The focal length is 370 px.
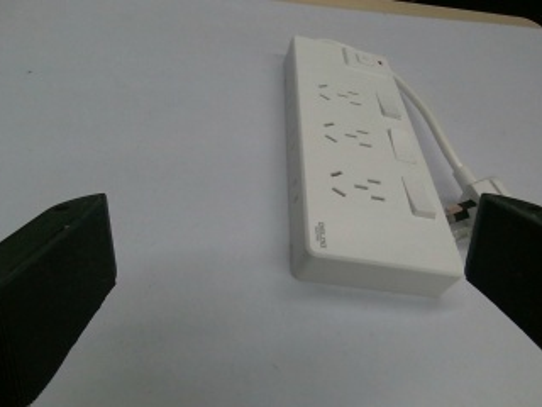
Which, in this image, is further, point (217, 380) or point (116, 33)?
point (116, 33)

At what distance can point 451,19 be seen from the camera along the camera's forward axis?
52.2cm

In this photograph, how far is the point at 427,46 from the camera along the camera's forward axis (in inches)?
16.49

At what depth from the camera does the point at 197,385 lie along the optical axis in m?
0.149

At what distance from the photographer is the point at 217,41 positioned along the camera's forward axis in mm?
318

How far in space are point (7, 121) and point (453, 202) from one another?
0.286 meters

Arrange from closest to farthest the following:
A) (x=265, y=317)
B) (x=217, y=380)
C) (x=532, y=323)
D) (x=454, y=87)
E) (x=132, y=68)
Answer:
(x=532, y=323), (x=217, y=380), (x=265, y=317), (x=132, y=68), (x=454, y=87)

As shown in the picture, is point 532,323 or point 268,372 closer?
point 532,323

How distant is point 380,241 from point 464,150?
0.552ft

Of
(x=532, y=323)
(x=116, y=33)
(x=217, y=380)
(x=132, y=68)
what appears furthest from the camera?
(x=116, y=33)

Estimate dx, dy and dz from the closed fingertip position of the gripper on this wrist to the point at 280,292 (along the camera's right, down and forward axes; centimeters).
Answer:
(-0.4, 4.2, 7.2)

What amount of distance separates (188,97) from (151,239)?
0.121 metres

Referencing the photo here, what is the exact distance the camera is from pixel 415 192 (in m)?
0.216

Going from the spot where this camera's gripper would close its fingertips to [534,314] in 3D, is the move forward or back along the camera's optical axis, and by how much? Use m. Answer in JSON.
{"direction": "back", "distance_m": 0.033}

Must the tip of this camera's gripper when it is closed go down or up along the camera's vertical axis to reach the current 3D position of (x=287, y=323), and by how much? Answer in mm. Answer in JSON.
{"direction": "down", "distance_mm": 55}

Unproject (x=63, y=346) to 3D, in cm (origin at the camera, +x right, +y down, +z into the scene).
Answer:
(-4.1, 2.8, 7.1)

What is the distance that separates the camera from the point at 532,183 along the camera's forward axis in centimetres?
29.7

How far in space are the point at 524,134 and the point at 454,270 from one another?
0.761 feet

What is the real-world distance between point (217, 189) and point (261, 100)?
97 millimetres

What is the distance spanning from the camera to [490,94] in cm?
38.1

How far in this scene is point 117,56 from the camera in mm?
270

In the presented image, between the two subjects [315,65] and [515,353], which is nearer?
[515,353]

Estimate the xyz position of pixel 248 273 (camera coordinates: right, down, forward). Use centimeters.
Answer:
(-1.2, 3.6, 18.6)

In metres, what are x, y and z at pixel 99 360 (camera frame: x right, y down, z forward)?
(-0.069, 0.063, 0.145)

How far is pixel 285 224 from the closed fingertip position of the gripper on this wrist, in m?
0.099

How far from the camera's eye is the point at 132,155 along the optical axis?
0.706ft

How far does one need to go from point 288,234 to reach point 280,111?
111 millimetres
